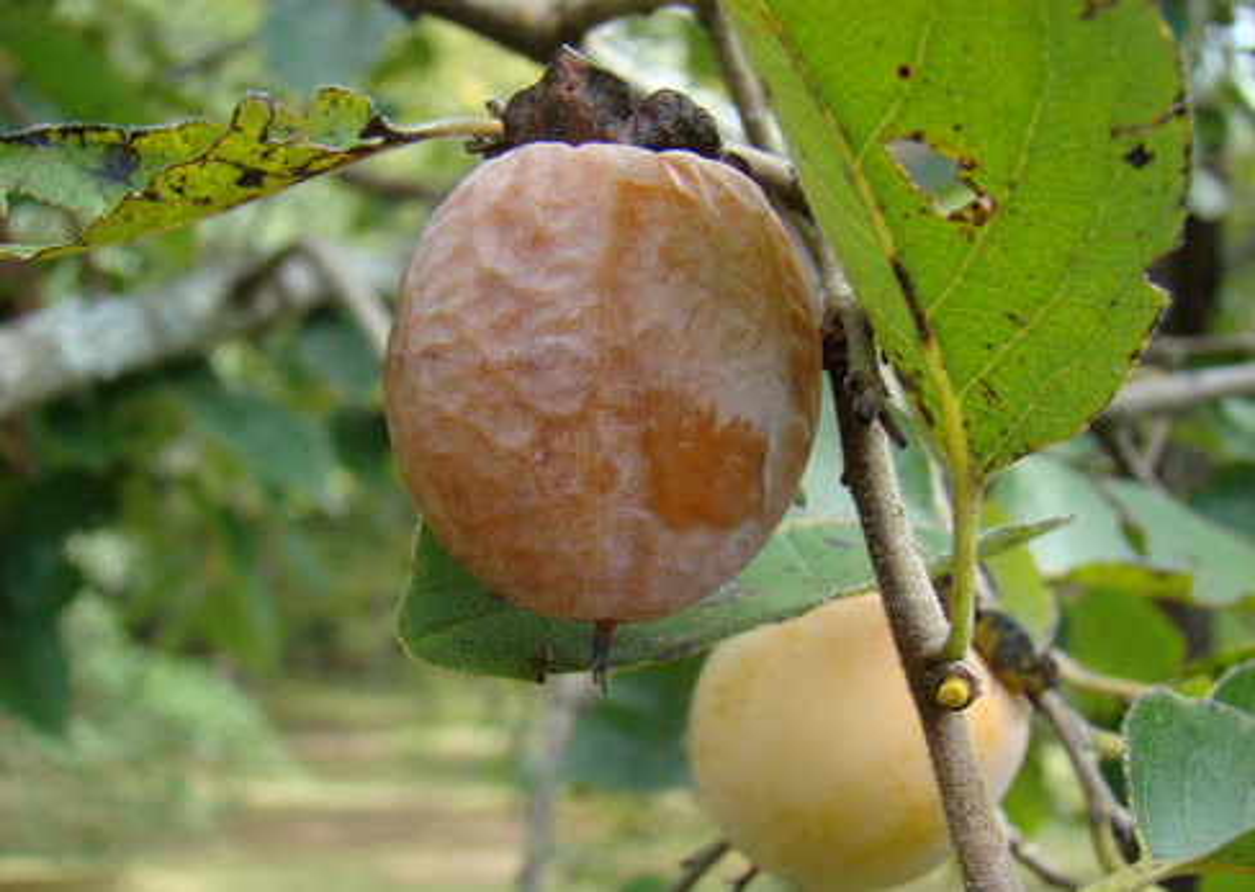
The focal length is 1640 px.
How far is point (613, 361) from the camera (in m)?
0.122
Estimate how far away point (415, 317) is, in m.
0.127
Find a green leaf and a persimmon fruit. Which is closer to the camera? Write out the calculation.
Green leaf: pixel (736, 607), depth ≈ 14.4 cm
Persimmon fruit: pixel (600, 379), depth ≈ 12.2 cm
Compare the depths: 12.2 < 14.4
Closer: persimmon fruit
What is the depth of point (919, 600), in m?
0.122
